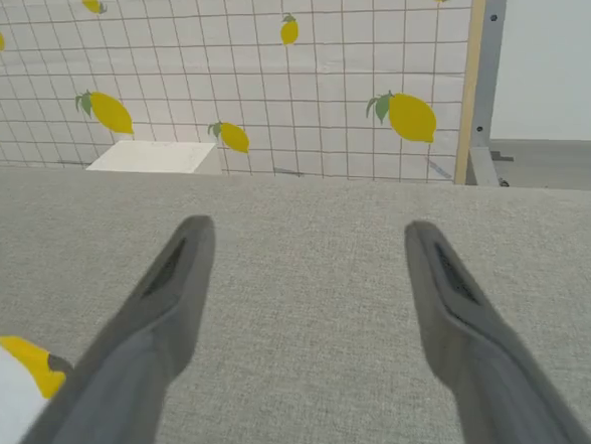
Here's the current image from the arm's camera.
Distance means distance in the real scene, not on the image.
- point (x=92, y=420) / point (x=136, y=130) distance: 100.2 cm.
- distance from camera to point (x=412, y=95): 83.2 cm.
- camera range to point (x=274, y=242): 32.4 cm.
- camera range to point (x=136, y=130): 99.9 cm.
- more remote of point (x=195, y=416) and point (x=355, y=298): Point (x=355, y=298).
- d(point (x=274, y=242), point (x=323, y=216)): 4.5 cm.
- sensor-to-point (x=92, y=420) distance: 6.6 cm.
